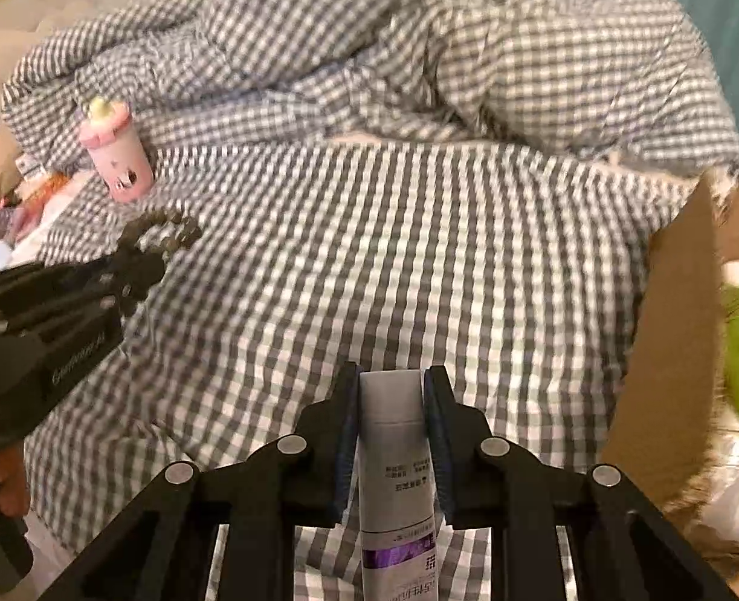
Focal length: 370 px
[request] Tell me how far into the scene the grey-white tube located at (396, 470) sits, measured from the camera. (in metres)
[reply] approx. 0.103 m
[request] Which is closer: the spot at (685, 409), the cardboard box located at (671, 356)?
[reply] the spot at (685, 409)
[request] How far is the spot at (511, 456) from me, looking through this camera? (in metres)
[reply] approx. 0.070 m
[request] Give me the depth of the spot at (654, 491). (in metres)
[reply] approx. 0.125 m
